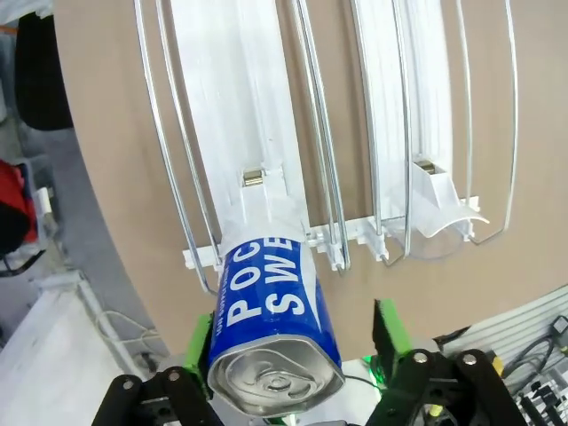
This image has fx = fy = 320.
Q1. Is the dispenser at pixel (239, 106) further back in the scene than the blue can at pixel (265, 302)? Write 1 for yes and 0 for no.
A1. 1

